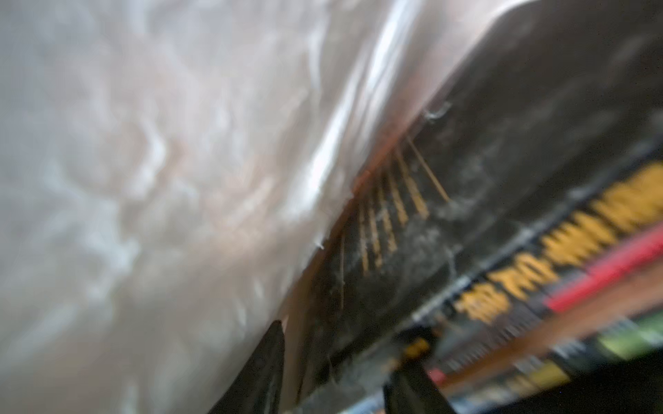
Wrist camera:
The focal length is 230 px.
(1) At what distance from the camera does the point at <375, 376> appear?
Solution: 75 mm.
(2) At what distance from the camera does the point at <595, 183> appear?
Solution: 46 mm.
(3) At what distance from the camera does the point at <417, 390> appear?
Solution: 61 mm.
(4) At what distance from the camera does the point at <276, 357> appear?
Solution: 80 mm.
